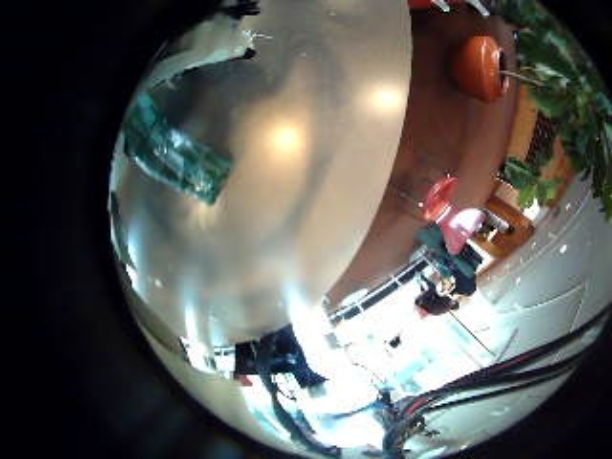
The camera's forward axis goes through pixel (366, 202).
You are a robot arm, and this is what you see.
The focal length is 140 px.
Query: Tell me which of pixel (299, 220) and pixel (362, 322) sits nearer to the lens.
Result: pixel (299, 220)
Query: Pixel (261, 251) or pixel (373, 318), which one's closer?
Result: pixel (261, 251)
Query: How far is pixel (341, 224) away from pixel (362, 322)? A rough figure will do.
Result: 156 inches
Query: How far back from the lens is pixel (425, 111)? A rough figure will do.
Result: 41 inches
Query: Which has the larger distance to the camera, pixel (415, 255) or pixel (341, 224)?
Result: pixel (415, 255)
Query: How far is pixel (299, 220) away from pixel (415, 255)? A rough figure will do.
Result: 134 inches
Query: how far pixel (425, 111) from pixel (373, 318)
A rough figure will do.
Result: 161 inches
